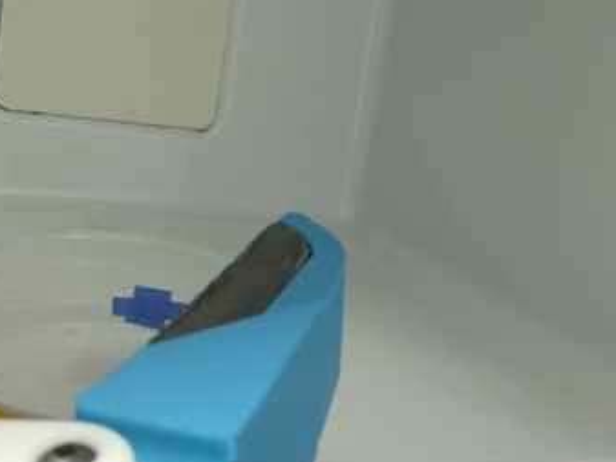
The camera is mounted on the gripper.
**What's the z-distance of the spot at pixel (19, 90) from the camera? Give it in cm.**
35.3 cm

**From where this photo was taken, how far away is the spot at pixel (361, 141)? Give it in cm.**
41.3 cm

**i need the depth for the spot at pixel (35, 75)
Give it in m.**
0.353 m

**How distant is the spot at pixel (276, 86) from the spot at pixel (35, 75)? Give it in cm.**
11.1 cm

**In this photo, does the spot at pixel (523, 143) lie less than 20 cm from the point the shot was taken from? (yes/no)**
no

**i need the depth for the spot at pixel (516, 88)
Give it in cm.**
31.3 cm

